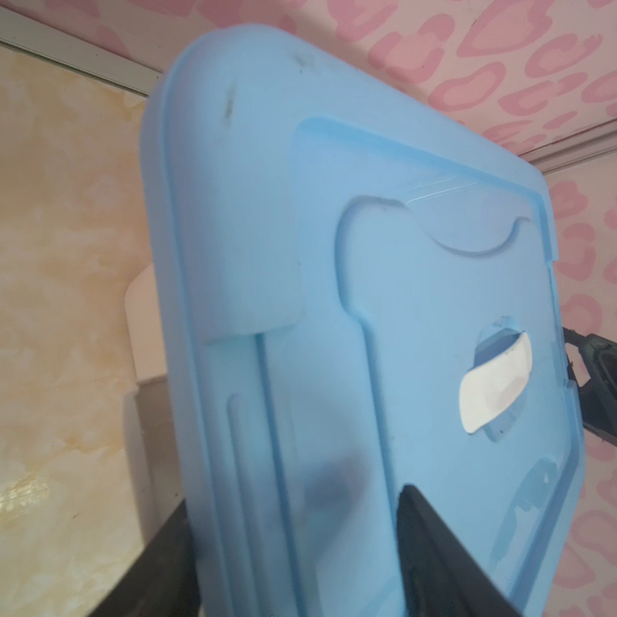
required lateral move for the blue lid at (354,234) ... right
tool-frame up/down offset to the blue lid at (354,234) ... 6.0 centimetres up
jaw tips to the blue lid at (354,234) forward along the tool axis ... 3.8 centimetres
